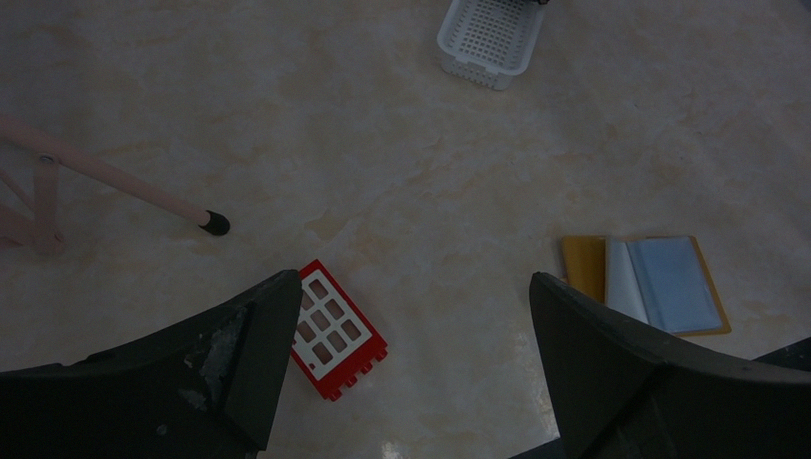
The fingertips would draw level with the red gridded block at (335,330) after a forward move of 2.8 inches.
